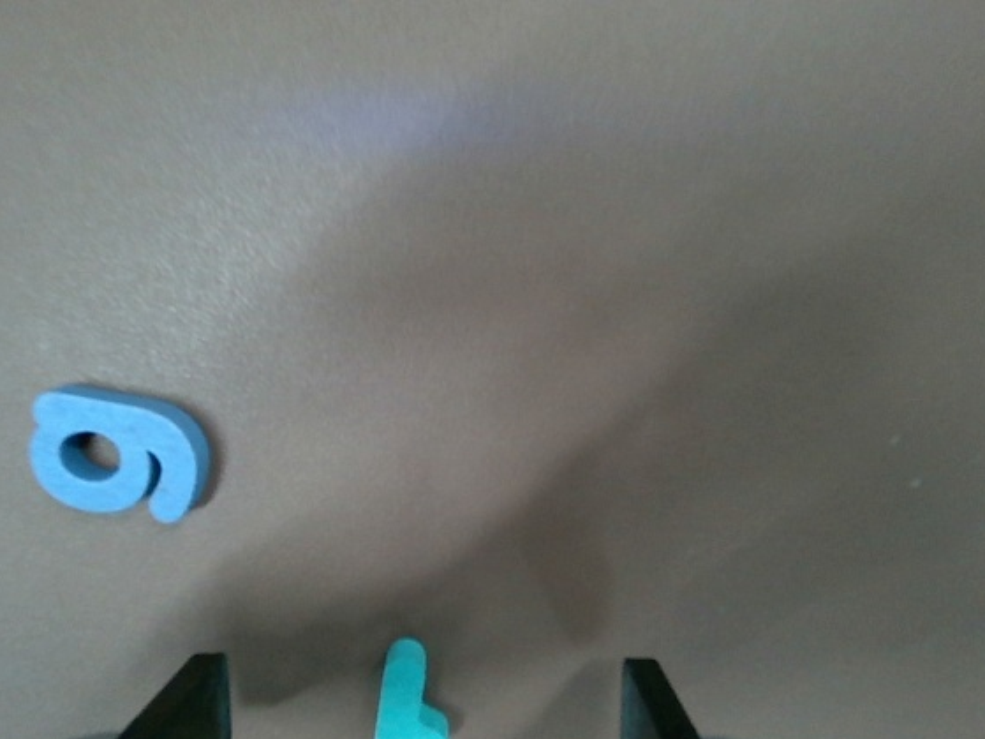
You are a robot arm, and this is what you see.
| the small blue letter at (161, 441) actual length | 3.4 cm |
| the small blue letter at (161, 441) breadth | 2.4 cm |
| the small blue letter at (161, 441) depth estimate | 13.5 cm |
